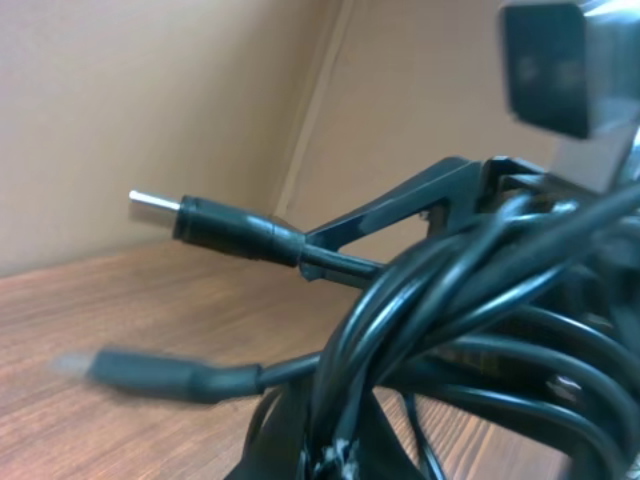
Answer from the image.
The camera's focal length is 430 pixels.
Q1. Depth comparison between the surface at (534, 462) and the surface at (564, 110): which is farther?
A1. The surface at (534, 462)

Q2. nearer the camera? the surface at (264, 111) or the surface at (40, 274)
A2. The surface at (40, 274)

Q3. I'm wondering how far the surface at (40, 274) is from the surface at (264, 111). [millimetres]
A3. 500 millimeters

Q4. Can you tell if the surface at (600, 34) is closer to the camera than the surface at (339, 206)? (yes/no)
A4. Yes

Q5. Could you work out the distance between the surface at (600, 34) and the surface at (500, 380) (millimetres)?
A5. 100 millimeters

